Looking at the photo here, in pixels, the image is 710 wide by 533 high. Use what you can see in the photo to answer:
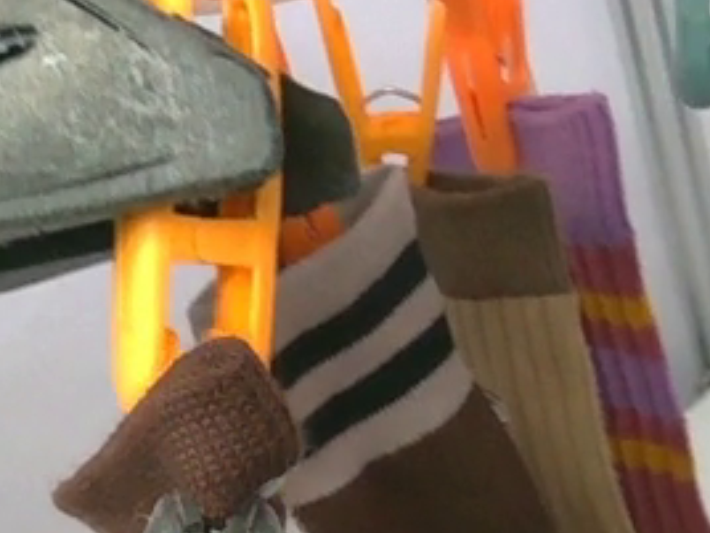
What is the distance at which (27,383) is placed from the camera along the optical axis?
629 mm

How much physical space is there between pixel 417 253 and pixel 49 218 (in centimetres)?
12.0

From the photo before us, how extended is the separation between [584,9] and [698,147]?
5.45 inches

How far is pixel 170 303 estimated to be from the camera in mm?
153

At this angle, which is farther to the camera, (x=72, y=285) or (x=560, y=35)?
(x=560, y=35)

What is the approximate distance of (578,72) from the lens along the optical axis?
85.3 centimetres

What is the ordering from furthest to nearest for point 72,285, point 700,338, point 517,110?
point 700,338, point 72,285, point 517,110

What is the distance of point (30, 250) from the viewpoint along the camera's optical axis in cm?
17.3

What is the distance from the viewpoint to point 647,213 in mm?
902

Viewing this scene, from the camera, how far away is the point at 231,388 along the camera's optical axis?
0.134m

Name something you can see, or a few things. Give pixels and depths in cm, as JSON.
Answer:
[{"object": "brown fabric sock", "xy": [200, 430], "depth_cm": 13.4}, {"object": "orange plastic clothespin", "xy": [245, 285], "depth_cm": 15.7}]

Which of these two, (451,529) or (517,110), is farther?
(517,110)

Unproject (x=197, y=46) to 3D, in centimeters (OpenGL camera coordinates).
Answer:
(-2.0, 2.7, -14.2)

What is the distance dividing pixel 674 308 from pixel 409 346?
71.0 cm

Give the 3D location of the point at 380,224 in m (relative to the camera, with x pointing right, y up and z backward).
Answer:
(0.005, 0.008, -0.242)

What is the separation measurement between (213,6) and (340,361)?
0.310 ft

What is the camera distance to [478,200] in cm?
27.2

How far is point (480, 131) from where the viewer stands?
0.300 meters
